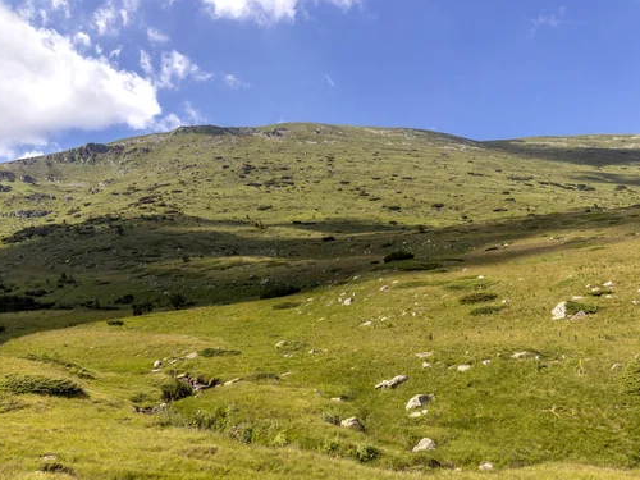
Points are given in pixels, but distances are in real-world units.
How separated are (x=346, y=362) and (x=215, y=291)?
3835 centimetres

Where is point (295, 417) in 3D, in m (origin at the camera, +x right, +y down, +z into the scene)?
(-1.10, 7.69, 18.26)

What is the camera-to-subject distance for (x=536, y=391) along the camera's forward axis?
18237mm

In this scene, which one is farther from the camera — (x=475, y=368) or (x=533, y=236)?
(x=533, y=236)

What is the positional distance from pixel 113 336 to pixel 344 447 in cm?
3020

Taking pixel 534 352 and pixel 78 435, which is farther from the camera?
pixel 534 352

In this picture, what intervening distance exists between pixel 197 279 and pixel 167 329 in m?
28.3

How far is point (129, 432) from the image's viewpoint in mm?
16352

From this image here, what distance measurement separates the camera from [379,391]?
21228 millimetres

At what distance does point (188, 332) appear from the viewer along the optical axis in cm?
4015

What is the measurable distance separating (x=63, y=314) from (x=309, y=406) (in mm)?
47712

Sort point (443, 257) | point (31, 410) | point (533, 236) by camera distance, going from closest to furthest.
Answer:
point (31, 410) < point (443, 257) < point (533, 236)

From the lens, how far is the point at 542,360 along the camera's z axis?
20321 mm

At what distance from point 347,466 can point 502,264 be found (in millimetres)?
37578

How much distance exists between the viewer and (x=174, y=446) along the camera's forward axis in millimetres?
14593

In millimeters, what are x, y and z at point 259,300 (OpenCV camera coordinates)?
(-7200, 7116, 49503)

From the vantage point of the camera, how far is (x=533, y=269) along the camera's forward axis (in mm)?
38400

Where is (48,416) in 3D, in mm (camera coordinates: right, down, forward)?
(-11561, 7515, 17618)

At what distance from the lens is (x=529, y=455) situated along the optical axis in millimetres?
15004

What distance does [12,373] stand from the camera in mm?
22532

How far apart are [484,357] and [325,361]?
9.11m

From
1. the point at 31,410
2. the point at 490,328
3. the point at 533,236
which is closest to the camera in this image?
the point at 31,410

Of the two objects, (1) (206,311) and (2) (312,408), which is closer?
(2) (312,408)
